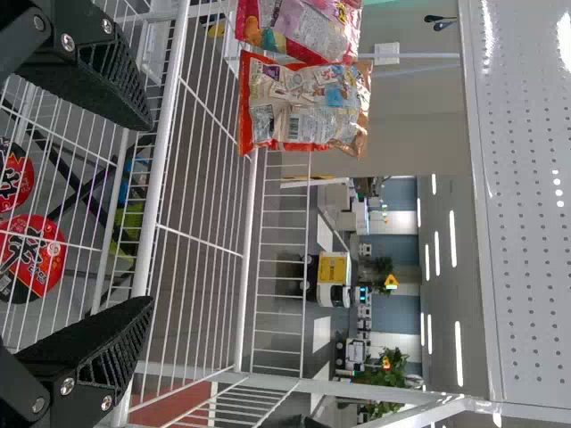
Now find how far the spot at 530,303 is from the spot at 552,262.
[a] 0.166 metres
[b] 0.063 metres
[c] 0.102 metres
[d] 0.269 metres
[b]

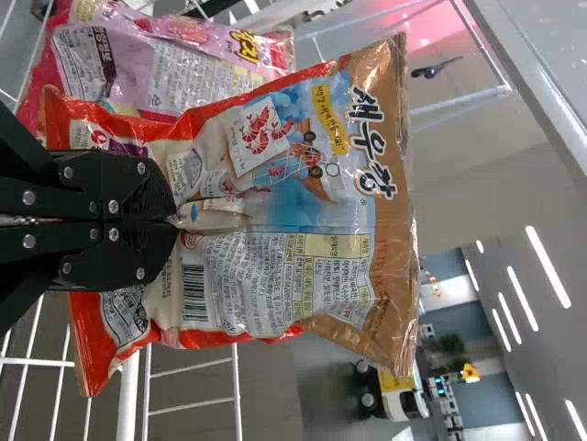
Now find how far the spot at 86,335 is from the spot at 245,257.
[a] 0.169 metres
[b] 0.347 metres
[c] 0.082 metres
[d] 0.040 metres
[c]

